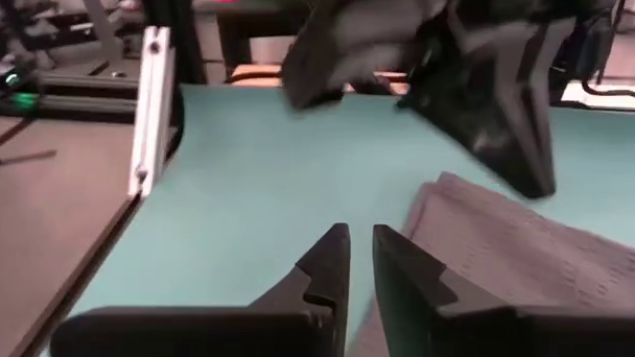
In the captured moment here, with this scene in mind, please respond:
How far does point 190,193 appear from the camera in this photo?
1.094ft

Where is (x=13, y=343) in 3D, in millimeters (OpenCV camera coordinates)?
(-199, 108, 223)

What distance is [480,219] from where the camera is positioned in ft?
0.944

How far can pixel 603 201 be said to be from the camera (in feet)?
1.012

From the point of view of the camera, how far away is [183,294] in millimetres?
250

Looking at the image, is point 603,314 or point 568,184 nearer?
point 603,314

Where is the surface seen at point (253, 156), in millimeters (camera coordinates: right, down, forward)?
(-71, -25, 376)

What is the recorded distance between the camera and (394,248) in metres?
0.084

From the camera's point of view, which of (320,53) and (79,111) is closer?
(320,53)

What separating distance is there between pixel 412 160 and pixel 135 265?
0.281m

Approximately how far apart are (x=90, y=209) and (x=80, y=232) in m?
0.031

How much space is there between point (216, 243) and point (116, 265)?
3.07 inches

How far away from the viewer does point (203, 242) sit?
11.32 inches

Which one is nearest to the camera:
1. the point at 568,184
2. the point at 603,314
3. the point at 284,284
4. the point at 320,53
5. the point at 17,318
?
the point at 603,314

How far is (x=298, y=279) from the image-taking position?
2.68 inches

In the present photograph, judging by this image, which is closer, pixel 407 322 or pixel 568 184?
pixel 407 322

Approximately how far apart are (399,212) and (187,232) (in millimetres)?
188

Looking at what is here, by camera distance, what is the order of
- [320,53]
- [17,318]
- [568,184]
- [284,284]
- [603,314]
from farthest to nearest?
1. [568,184]
2. [17,318]
3. [320,53]
4. [284,284]
5. [603,314]

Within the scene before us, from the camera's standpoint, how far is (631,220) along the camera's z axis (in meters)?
0.288

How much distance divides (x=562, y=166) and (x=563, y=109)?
0.137 m

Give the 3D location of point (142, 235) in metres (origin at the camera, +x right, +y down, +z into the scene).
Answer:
(-0.151, 0.049, 0.293)

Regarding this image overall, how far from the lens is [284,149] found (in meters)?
0.383

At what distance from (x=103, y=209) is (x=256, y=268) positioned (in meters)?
0.174
